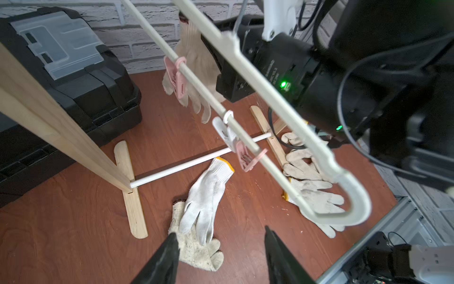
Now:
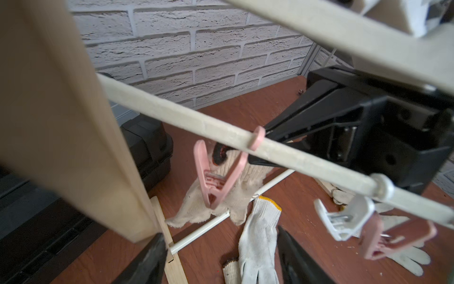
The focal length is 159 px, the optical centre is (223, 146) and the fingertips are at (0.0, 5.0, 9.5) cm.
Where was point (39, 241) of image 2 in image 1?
[10, 152]
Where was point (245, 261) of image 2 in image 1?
[190, 202]
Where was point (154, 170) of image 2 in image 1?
[119, 116]
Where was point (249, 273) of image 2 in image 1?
[191, 211]
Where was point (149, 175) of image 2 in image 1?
[114, 119]
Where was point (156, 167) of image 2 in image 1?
[122, 113]
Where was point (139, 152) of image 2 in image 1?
[101, 96]
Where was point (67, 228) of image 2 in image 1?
[37, 148]
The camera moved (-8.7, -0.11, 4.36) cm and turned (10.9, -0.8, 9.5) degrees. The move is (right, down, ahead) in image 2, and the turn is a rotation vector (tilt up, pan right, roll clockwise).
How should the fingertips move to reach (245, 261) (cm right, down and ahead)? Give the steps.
Match in image 1: (190, 202)
Lens distortion: small
Corrected for the turn = (190, 202) rotated by (-10.9, 0.8, -9.5) degrees = (203, 244)
Parallax in x = 203 - 245 = -42 px
Pixels from centre = 203 - 223 = -20 px
Depth = (focal length * move right - pixels from centre * move ahead) / parallax = (159 * (-8.7) - (-20) * 4.36) / (-42) = (-1383.3 - (-87.2)) / (-42) = -1296.1 / (-42) = 30.9 cm
Right of the camera: about 4.2 cm
Down from the camera: about 20.8 cm
From the fingertips = (right, down, depth) - fingertips = (4.2, 20.8, 30.9) - (0.0, 5.0, 9.5) = (4.2, 15.8, 21.4) cm
Is that point where the fingertips would close? no
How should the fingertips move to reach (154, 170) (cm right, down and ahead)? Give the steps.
Match in image 1: (119, 116)
Lens distortion: small
Corrected for the turn = (119, 116) rotated by (-10.9, 0.8, -9.5) degrees = (122, 164)
Parallax in x = 122 - 154 = -32 px
Pixels from centre = 122 - 223 = -101 px
Depth = (focal length * move right - pixels from centre * move ahead) / parallax = (159 * (-8.7) - (-101) * 4.36) / (-32) = (-1383.3 - (-440.36)) / (-32) = -942.94 / (-32) = 29.5 cm
Right of the camera: about -12.8 cm
Down from the camera: about 4.2 cm
From the fingertips = (right, down, depth) - fingertips = (-12.8, 4.2, 29.5) - (0.0, 5.0, 9.5) = (-12.8, -0.8, 20.0) cm
Is that point where the fingertips would close? no
